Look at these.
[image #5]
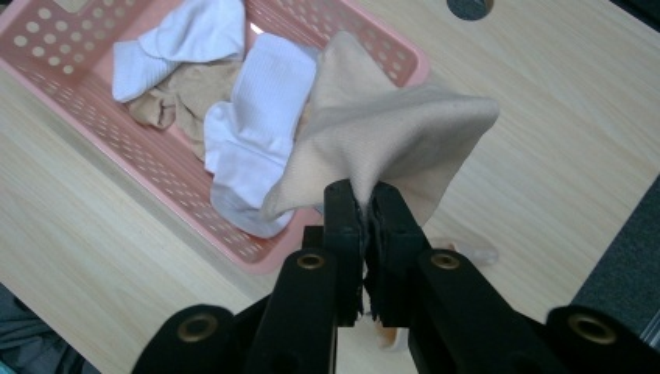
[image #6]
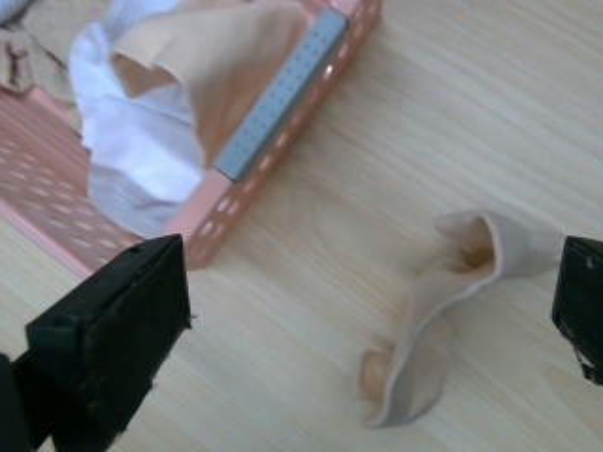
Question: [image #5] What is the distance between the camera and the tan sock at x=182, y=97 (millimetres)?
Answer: 322 mm

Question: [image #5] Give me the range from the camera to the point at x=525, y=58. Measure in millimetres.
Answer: 342 mm

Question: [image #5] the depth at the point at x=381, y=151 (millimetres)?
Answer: 105 mm

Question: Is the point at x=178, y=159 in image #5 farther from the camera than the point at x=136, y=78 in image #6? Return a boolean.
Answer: true

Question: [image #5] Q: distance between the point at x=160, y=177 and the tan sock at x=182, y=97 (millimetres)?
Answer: 87 mm

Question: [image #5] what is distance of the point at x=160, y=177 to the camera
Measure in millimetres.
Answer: 281 mm

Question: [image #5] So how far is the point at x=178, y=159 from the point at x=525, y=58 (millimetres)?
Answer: 365 mm

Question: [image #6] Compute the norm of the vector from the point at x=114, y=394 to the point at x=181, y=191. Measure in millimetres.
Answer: 184 mm

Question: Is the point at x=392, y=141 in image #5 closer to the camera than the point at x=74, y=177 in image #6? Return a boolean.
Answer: true

